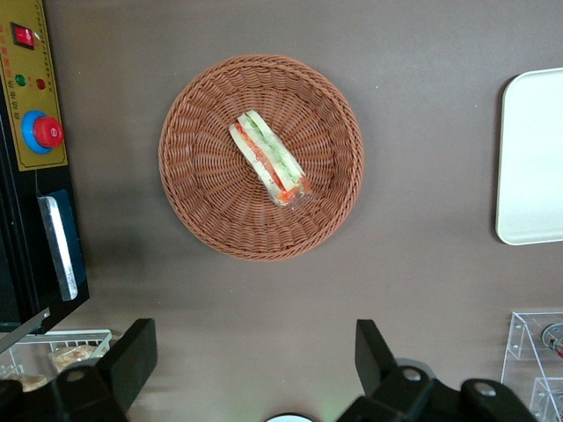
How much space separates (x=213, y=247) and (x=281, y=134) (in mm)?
199

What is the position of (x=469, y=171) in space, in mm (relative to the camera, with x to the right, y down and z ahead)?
(291, -69, 532)

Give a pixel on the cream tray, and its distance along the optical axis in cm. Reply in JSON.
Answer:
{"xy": [531, 157], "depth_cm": 51.9}

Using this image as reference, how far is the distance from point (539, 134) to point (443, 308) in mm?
317

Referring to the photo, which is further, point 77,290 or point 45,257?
point 77,290

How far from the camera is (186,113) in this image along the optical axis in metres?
0.486

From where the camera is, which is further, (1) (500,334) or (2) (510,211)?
(1) (500,334)

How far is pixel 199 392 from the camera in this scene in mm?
665

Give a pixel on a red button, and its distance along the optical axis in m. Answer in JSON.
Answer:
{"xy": [48, 133], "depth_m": 0.463}

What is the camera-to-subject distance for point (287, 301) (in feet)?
1.984

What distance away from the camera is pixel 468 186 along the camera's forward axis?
539mm

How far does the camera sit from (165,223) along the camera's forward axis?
572 mm

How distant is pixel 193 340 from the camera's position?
2.078ft

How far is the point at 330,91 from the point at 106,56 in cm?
33.8

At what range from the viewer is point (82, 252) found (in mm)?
576

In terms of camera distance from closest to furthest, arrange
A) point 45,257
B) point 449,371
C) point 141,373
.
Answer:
point 141,373 < point 45,257 < point 449,371

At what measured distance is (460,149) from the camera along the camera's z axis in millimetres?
524

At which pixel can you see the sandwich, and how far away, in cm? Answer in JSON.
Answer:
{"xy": [270, 157], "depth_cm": 44.3}

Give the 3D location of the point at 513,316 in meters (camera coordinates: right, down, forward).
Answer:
(0.404, 0.177, 0.598)

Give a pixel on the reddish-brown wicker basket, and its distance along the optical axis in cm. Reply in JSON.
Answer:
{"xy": [202, 212], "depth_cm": 53.8}

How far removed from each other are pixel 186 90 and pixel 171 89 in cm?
6.5
